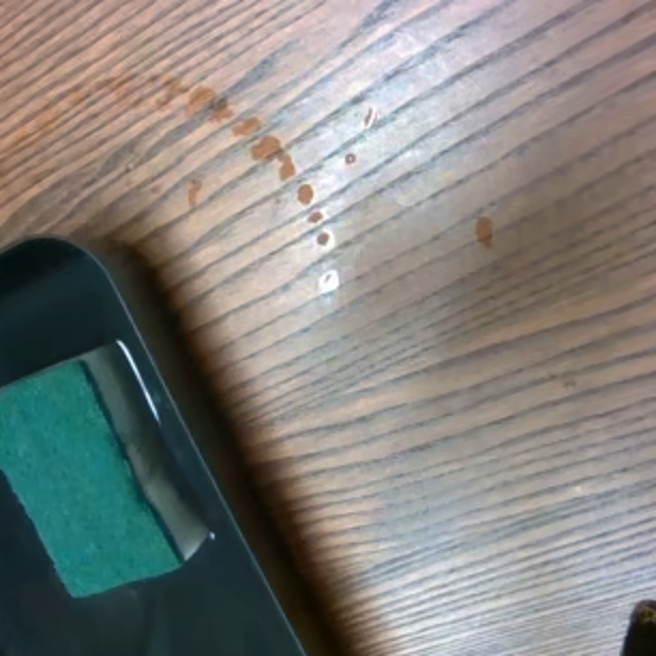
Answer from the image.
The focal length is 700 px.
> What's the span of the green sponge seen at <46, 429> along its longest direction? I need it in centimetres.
9.1
